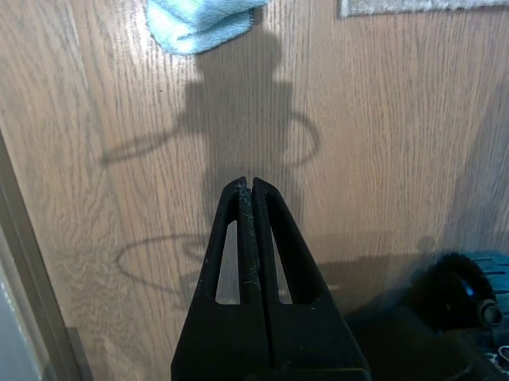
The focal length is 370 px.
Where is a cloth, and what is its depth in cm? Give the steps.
Location: (193, 24)
Opposite edges: (148, 27), (250, 27)
Size in the image = 250 − 148 = 102 px
Physical size ≈ 10.6 cm
Depth = focal length × physical size / size in the image = 370 × 10.6 / 102 = 38.5 cm
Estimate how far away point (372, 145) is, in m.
0.466
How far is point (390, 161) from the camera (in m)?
0.475
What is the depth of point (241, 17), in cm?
38.0
